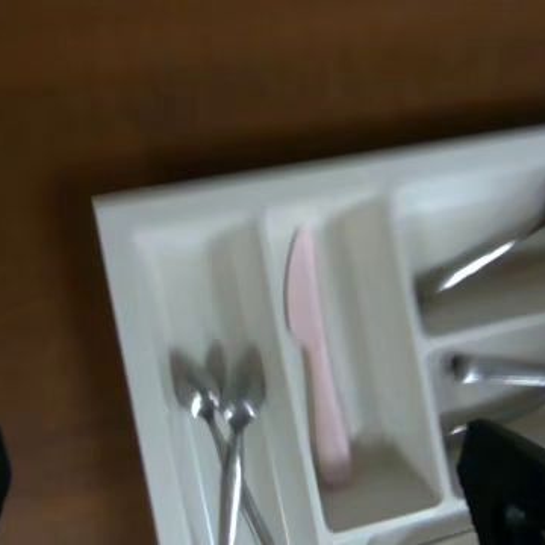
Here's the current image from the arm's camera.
What is the depth gap between the gripper fingertips and the silver spoon at (194,383), along the approach direction only? Measure in centimetres. Roughly is fine. Use a full sentence.
Answer: Counting only the direction the gripper points, the silver spoon at (194,383) is ahead of the jaw tips by 19 centimeters.
How big is the sideways gap from the hand to the silver spoon at (194,383), and which way? Measure in centimetres. Roughly is fine. Use a full sentence.
Answer: With respect to the gripper tips, the lateral displacement of the silver spoon at (194,383) is 3 centimeters left.
